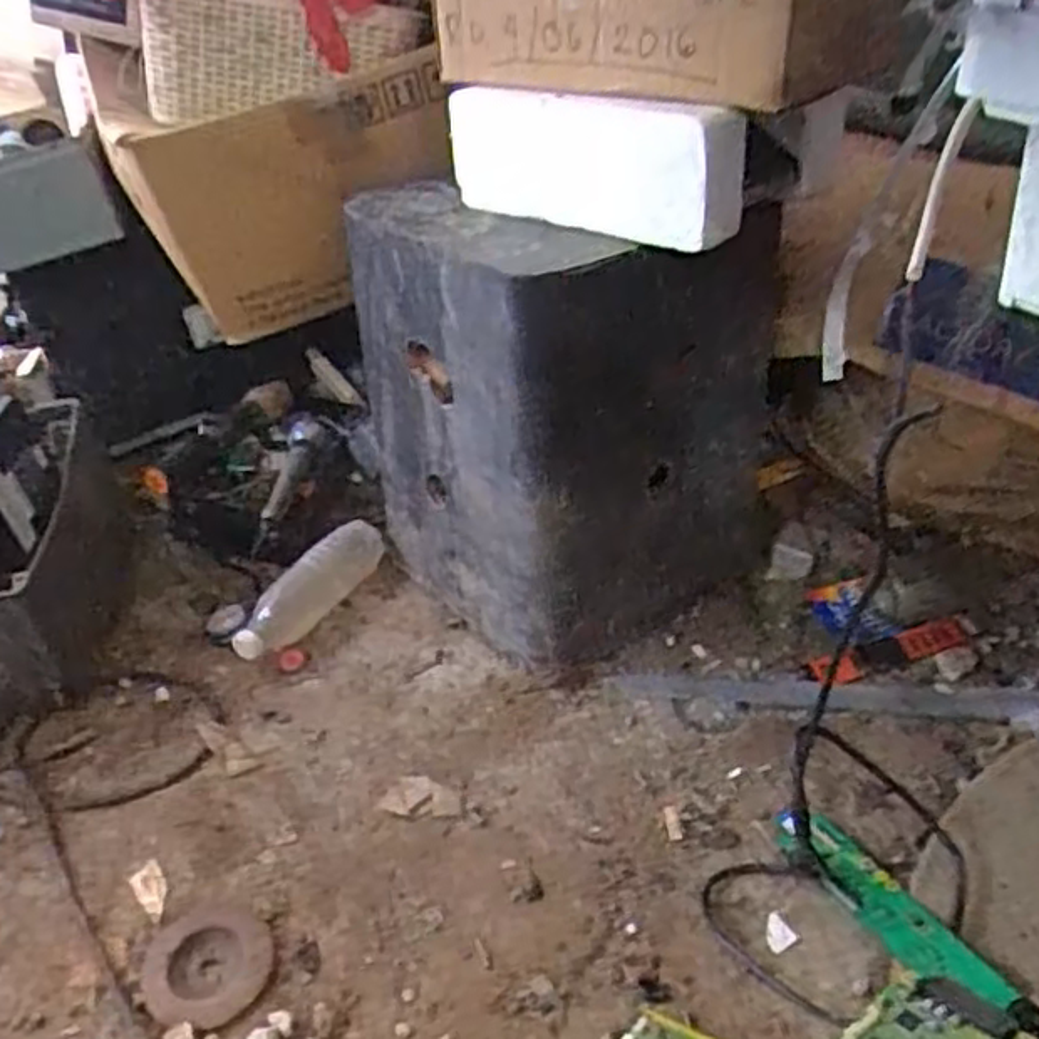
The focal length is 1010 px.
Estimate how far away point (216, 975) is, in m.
0.759
